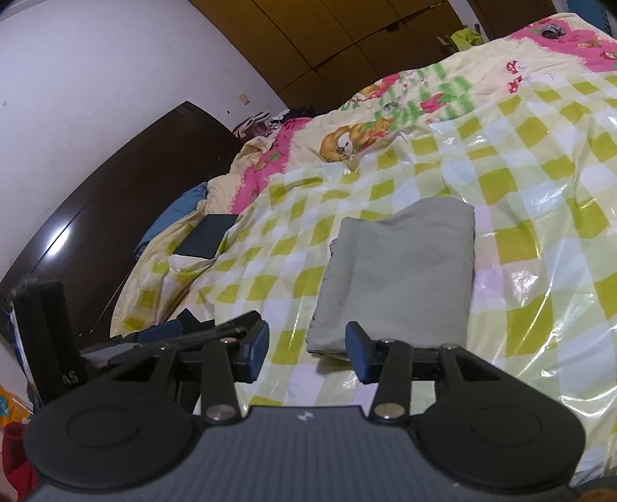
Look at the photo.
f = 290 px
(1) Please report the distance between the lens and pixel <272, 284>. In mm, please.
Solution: Somewhere near 527 millimeters.
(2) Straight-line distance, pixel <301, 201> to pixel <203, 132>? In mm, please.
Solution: 1101 millimeters or so.
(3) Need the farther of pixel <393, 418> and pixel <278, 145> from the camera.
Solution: Pixel <278, 145> sits farther back.
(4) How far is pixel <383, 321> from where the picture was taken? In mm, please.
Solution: Roughly 295 millimeters from the viewpoint.
